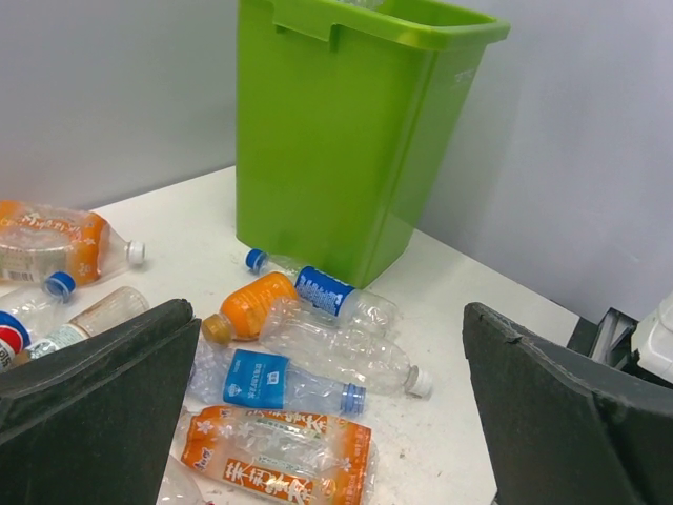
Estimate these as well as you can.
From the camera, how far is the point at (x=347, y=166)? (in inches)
21.8 inches.
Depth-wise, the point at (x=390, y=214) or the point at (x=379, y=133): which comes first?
The point at (x=379, y=133).
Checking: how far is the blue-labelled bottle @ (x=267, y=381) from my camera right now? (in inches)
18.9 inches.
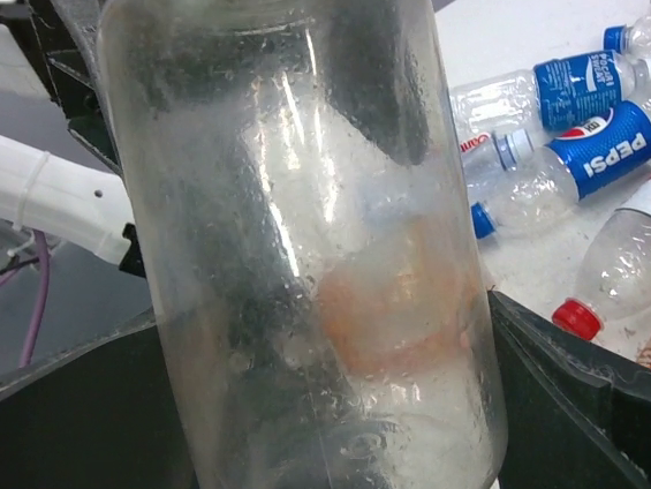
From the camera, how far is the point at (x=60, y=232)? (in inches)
16.7 inches.
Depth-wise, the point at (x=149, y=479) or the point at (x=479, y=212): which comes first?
The point at (x=149, y=479).
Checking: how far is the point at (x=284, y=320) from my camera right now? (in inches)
3.3 inches.
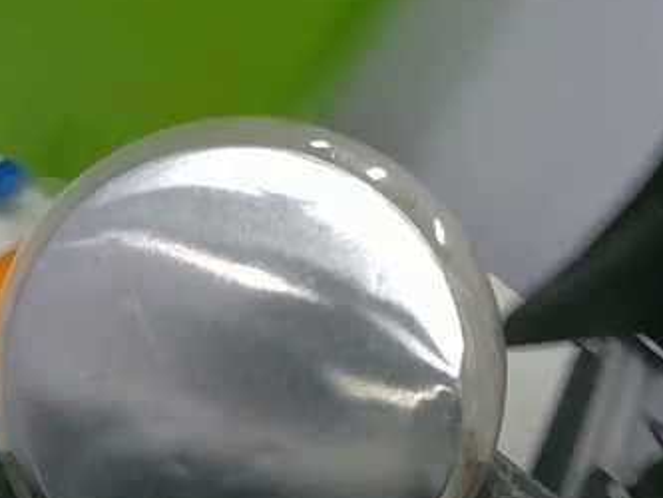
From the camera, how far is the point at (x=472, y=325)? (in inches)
4.4 inches.
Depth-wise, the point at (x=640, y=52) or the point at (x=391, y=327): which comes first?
The point at (x=391, y=327).
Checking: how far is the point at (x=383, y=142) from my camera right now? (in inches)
35.2 inches.
